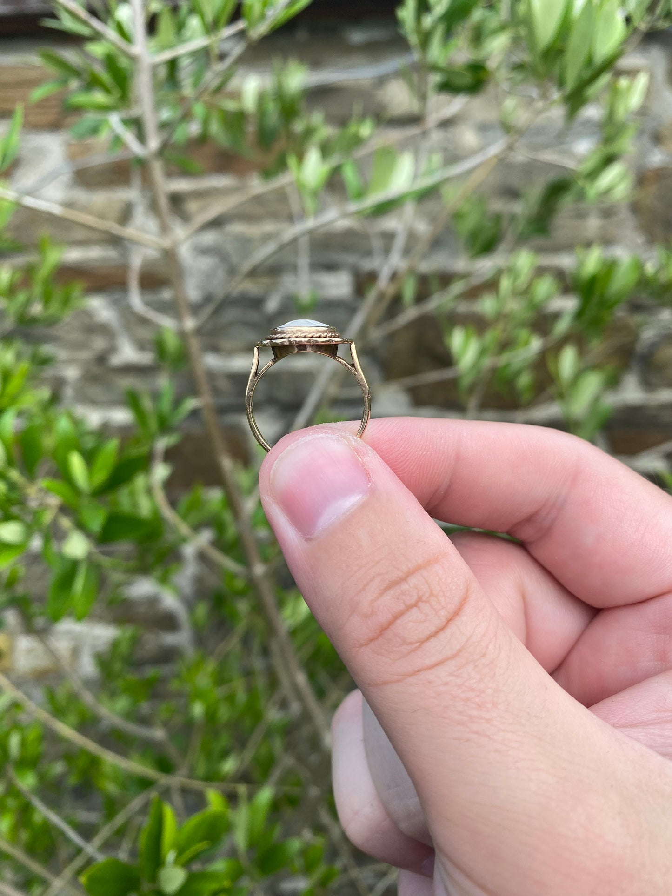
true width of the bare branch @ 349,213 - 0.5 cm
the bare branch @ 349,213 depth value - 27.2 cm
